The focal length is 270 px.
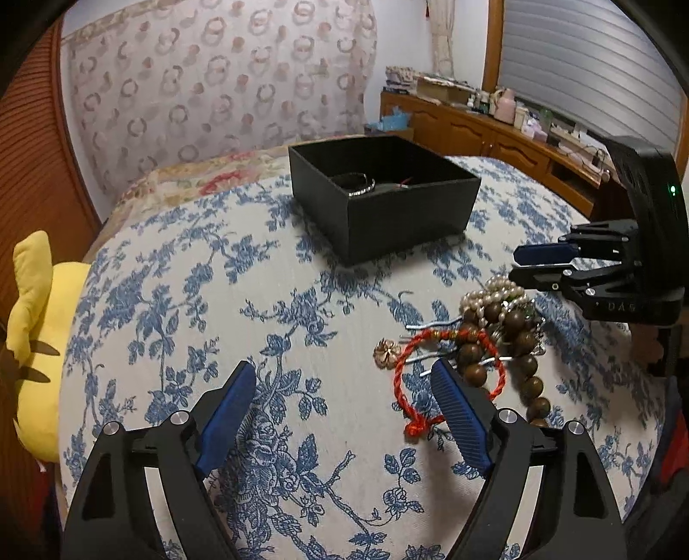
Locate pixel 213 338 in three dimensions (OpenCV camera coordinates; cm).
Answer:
(-8.1, 2.8, 15.0)

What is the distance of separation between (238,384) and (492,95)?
79.69 inches

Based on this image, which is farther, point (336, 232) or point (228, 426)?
point (336, 232)

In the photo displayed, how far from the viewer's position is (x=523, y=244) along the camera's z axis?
0.226 metres

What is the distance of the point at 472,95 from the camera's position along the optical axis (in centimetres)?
130.8

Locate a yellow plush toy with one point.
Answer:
[35,328]

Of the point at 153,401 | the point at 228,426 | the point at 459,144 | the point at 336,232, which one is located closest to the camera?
the point at 228,426

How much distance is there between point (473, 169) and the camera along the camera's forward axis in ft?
1.169

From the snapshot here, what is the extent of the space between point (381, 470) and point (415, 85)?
2.199 meters

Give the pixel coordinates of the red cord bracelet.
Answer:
[405,371]

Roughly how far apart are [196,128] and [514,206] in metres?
1.992

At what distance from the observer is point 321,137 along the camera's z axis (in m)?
1.883

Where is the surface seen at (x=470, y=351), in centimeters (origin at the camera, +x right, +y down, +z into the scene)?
(7.0, 3.2, 13.3)

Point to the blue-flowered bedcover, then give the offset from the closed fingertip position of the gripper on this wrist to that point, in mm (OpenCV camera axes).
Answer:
(172, 302), offset (-126, -28, 36)

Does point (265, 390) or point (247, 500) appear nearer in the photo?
point (247, 500)

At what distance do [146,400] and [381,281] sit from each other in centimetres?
17.6

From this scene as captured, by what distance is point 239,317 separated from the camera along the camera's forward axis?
161mm

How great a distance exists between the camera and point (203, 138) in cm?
147.7

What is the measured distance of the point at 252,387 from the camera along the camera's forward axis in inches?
4.38

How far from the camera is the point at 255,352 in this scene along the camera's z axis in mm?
145
